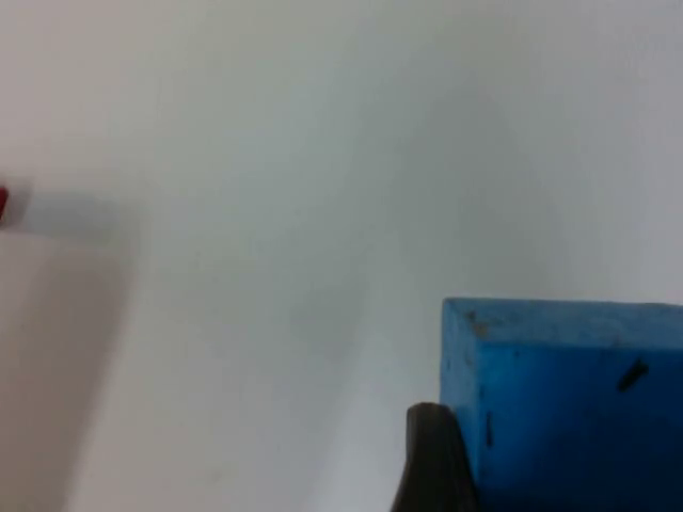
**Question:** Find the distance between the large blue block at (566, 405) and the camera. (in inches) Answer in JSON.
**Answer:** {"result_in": 3.6}

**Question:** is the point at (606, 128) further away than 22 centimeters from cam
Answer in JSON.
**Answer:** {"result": true}

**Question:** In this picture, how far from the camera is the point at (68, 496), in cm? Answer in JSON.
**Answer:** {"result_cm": 38.7}

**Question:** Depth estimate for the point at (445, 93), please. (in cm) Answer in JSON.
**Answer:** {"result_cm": 42.5}

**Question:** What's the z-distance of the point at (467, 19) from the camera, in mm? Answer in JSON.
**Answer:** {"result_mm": 436}

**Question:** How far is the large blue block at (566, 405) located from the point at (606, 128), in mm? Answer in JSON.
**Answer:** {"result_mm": 365}

